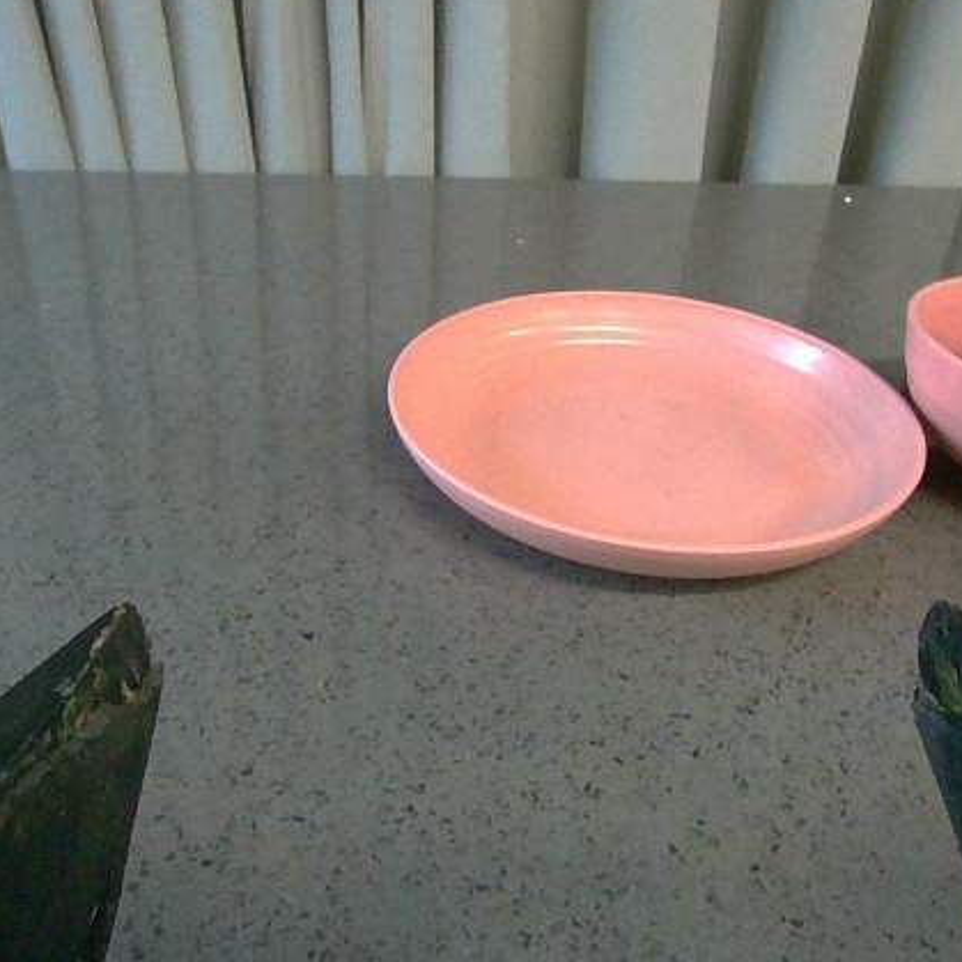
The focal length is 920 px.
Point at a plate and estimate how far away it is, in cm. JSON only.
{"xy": [632, 432], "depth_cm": 36.0}
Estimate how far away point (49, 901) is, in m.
0.08
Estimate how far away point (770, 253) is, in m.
0.59
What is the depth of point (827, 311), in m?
0.50
